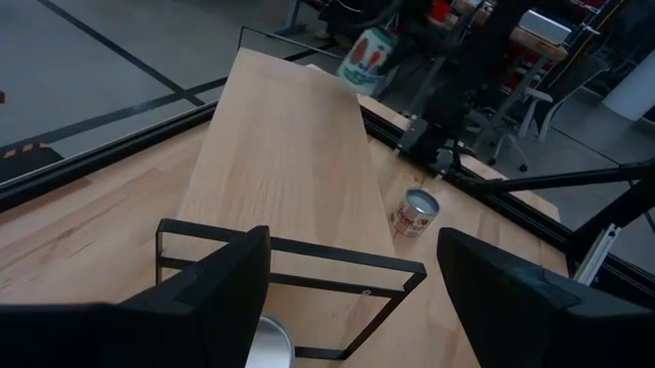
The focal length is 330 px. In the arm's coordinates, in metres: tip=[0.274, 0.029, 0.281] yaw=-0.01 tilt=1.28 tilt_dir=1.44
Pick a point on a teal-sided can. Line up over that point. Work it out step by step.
Teal-sided can: pixel (358, 71)
Where the gripper would land: below the picture
Offset right in the picture ≈ 0.056 m
Offset up in the picture ≈ 0.398 m
Picture right, in the arm's axes = (cos(yaw), sin(yaw)) = (cos(-0.01), sin(-0.01)) = (1.000, -0.010)
Picture up, in the arm's axes = (-sin(yaw), cos(yaw)) = (0.010, 1.000)
Move = offset right · picture right + offset up · picture up = 0.056 · (1.000, -0.010) + 0.398 · (0.010, 1.000) = (0.060, 0.397) m
New position = tip + move = (0.274, 0.029) + (0.060, 0.397) = (0.334, 0.426) m
Length of the move = √(0.060² + 0.397²) = 0.402 m
Already lined up (within 0.02 m)? 0.402 ≥ 0.02, so no
